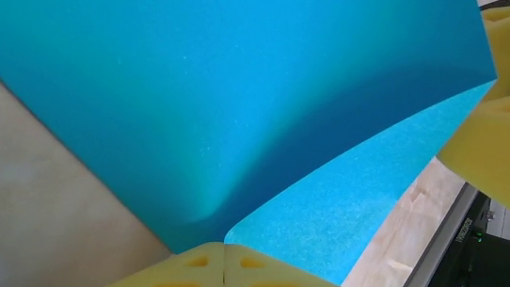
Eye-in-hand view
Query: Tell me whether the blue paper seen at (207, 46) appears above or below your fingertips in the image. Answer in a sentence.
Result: The blue paper seen at (207, 46) appears above the fingertips in the image.
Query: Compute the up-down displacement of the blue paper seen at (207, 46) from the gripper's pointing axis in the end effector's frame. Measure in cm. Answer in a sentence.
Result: The vertical component of the blue paper seen at (207, 46)'s offset from the gripper axis, in the wrist image, is 5 cm up.
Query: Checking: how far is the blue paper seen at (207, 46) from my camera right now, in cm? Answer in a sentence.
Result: Along the camera's viewing axis, the blue paper seen at (207, 46) is 9 cm out.
